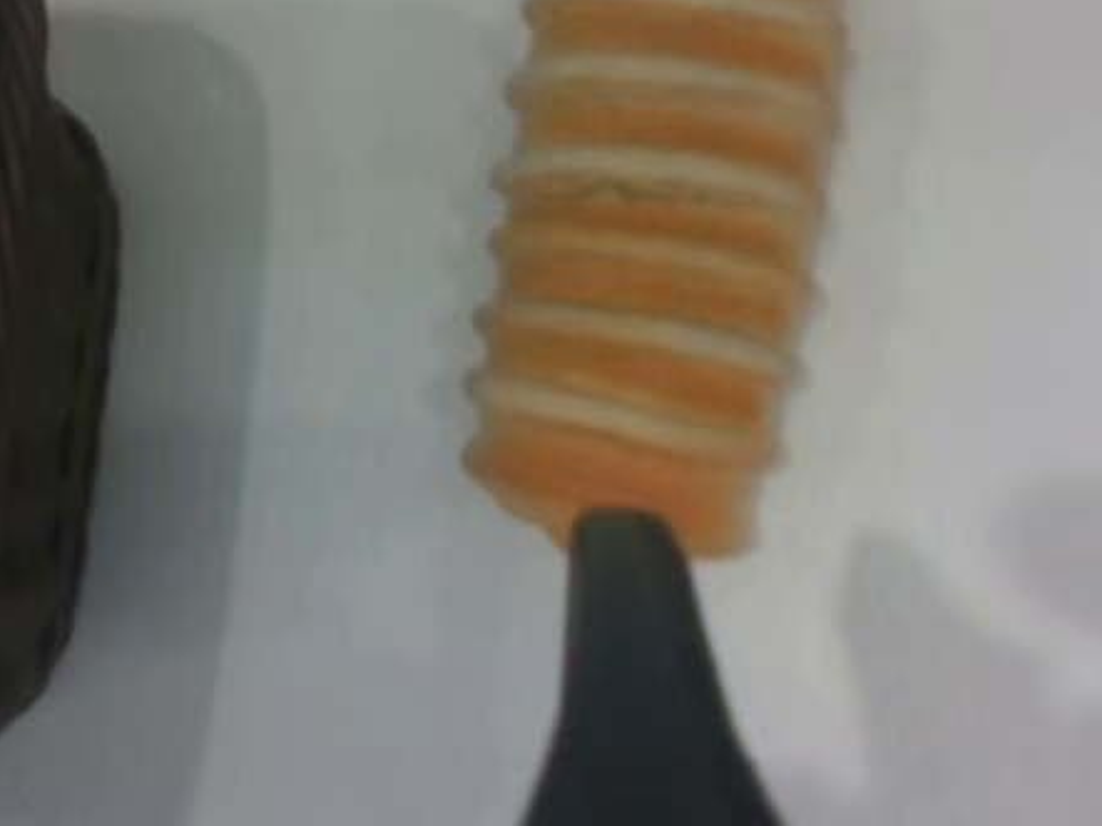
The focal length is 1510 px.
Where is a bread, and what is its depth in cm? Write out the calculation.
Position in the image: (670, 93)
Endpoints: (508, 159), (821, 206)
Size in the image = √((821 - 508)² + (206 - 159)²) = 317 px
Physical size ≈ 5.9 cm
Distance = focal length · physical size / size in the image = 1510 · 5.9 / 317 = 28.1 cm
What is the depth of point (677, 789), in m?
0.09
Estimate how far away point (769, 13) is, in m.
0.29
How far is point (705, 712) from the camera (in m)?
0.09
